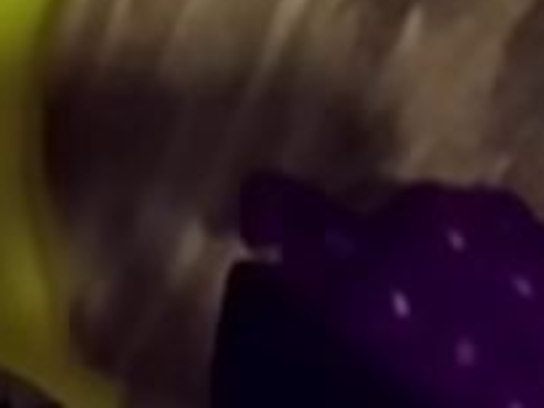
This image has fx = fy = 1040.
1. hey which is further back, the surface at (412, 166) or the surface at (12, 204)
Answer in a sentence.
Looking at the surface at (412, 166) and the surface at (12, 204), the one further back is the surface at (412, 166).
2. What's the range from the camera to the surface at (68, 217)? Answer in a sentence.
Seen from the camera, the surface at (68, 217) lies at a depth of 233 millimetres.
3. What's the camera depth reading for the surface at (369, 254)? Answer in a sentence.
Seen from the camera, the surface at (369, 254) lies at a depth of 202 millimetres.
4. Camera-to-surface at (81, 148) range? Answer in a sentence.
The camera sees the surface at (81, 148) at a depth of 231 millimetres.
5. Checking: how far is the surface at (489, 17) from my camera right now? Answer in a sentence.
Seen from the camera, the surface at (489, 17) lies at a depth of 238 millimetres.
6. Range to the surface at (57, 1)? Tell me briefly.
The camera depth at the surface at (57, 1) is 203 millimetres.
